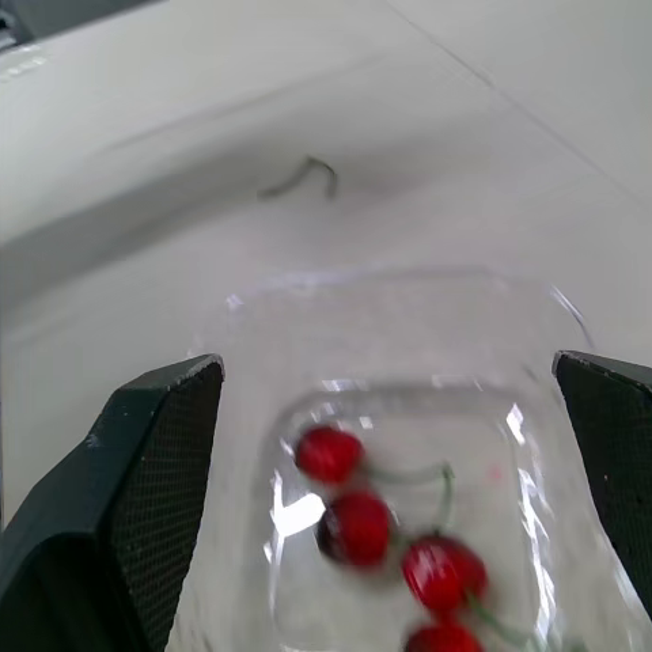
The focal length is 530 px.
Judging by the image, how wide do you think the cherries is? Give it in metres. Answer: 0.024 m
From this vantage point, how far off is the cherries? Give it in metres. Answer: 0.201 m
